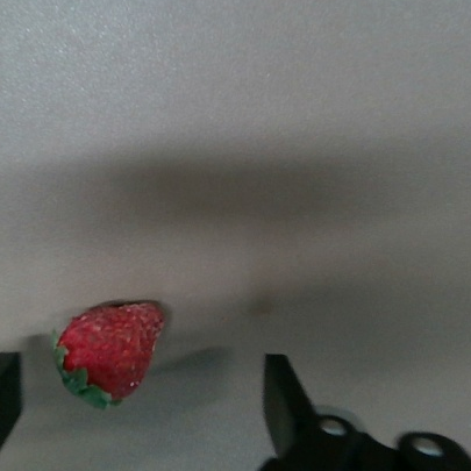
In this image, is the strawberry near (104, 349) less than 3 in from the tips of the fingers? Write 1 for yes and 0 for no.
1
